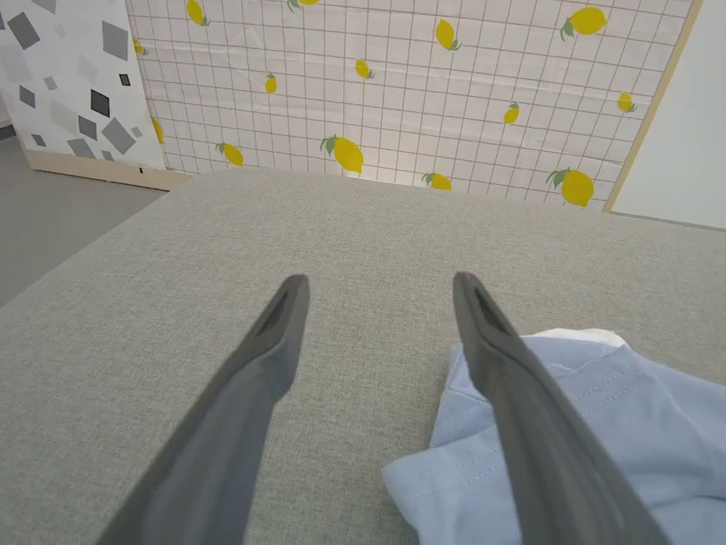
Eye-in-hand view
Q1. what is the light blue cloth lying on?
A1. the greyish-beige surface

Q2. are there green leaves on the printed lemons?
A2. yes, the printed lemons have green leaves.

Q3. Please tell me whether the lemon-printed panel @ (x=414, y=84) or the spot at pixel (x=283, y=440) is farther from the camera.
A3. Probably the lemon-printed panel @ (x=414, y=84).

Q4. What's the difference between how far the grey-patterned panel @ (x=58, y=84) is and how far the spot at pixel (x=533, y=227) is from the camera? A rough figure will do.
A4. Looks like 63 cm.

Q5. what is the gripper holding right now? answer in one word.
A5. nothing

